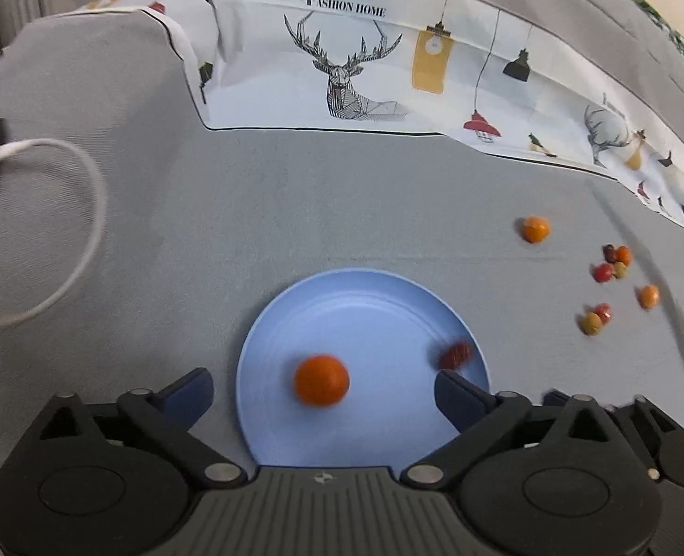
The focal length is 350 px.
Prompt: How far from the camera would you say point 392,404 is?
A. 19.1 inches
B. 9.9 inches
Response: B

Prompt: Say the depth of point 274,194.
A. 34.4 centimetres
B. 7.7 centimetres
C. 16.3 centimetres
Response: A

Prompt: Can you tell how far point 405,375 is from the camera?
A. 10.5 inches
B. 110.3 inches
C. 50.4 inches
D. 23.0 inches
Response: A

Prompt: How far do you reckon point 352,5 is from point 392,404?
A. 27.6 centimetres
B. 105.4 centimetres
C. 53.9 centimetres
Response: C

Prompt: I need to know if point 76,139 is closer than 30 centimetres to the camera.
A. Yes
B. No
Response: A

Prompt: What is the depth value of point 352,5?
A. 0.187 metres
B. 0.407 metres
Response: B

